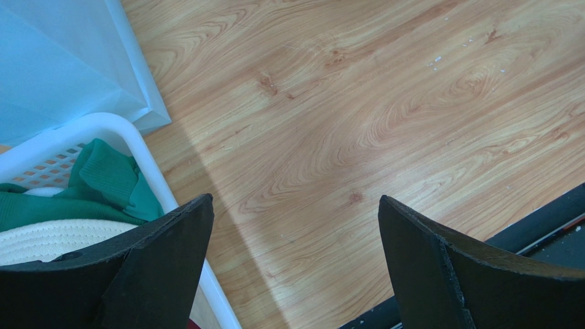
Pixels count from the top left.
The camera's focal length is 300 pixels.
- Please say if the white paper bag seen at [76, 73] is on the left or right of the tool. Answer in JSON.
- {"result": "left"}
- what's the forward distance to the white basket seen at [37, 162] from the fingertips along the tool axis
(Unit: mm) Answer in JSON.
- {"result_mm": 81}
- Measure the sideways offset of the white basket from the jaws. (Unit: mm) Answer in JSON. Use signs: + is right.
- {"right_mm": -222}
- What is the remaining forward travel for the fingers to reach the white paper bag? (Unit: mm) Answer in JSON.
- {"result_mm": 102}
